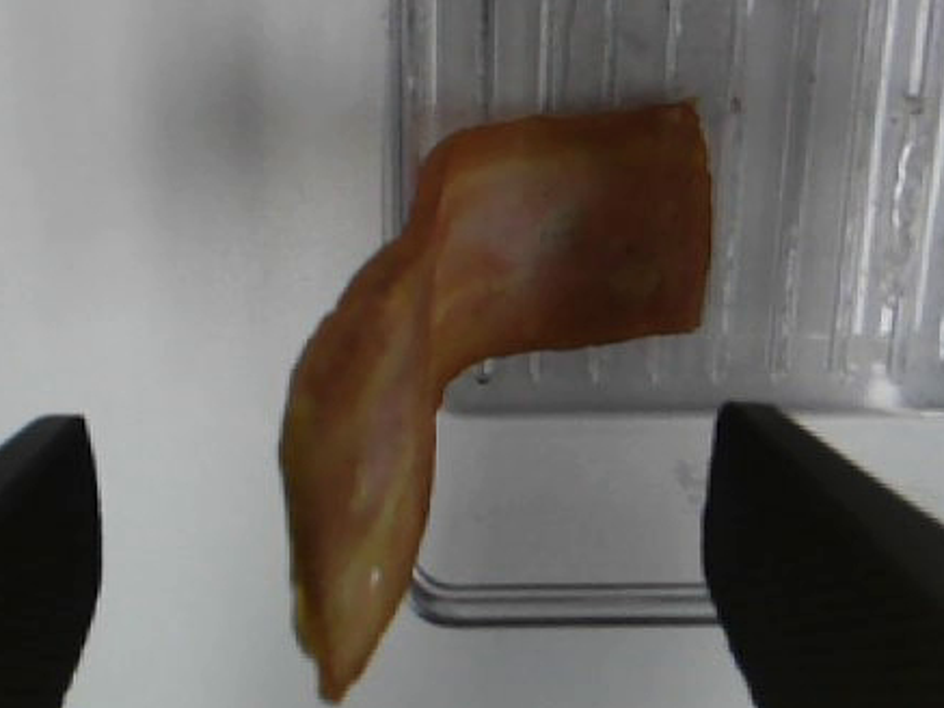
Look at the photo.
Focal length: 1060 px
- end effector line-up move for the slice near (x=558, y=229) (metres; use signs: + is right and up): +0.029, +0.002
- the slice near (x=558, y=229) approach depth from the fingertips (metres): 0.072
